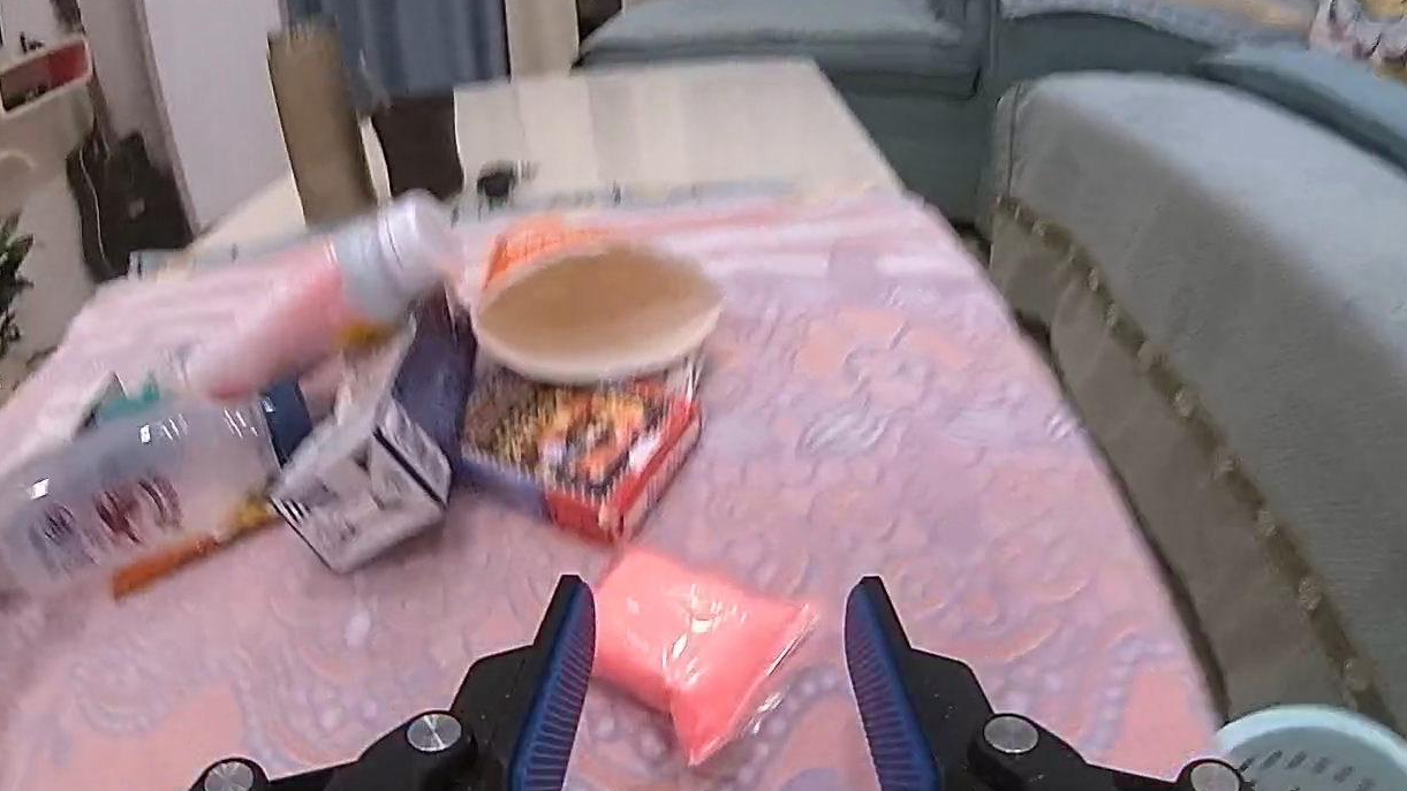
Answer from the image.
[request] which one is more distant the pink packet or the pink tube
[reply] the pink tube
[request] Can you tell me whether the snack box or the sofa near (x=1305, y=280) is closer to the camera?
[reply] the snack box
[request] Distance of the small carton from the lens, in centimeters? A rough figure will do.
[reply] 20 cm
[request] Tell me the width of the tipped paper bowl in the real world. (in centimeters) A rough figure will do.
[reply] 5 cm
